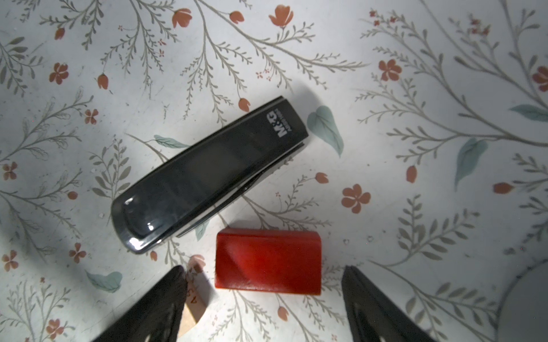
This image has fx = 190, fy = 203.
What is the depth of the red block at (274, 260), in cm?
10.6
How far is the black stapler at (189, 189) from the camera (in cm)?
8.7
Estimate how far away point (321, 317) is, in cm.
11.7
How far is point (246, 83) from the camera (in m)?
0.134
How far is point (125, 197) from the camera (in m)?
0.086
